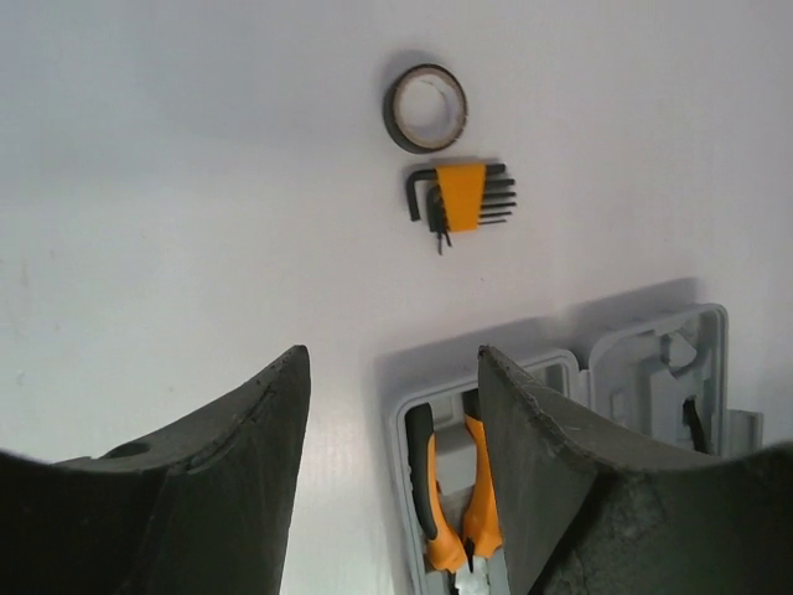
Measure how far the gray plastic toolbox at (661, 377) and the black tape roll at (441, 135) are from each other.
Close to 21.8cm.
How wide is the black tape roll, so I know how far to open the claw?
About 4.5cm across.
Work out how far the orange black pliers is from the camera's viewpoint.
28.8cm.
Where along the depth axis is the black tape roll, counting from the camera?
24.9cm.
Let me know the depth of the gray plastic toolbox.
The camera is 32.1cm from the gray plastic toolbox.
